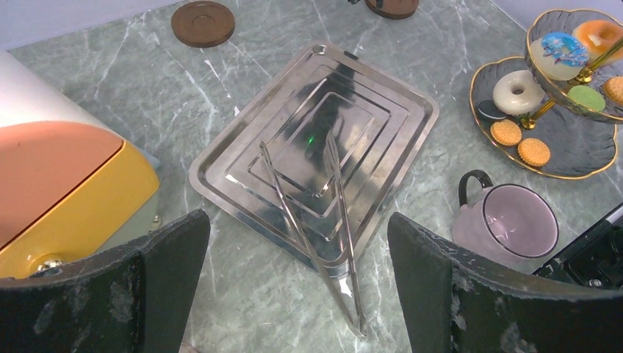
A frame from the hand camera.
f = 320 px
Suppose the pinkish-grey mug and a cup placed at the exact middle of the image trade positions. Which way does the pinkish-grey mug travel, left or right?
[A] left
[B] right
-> A
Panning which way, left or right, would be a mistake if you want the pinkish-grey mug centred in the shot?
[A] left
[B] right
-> A
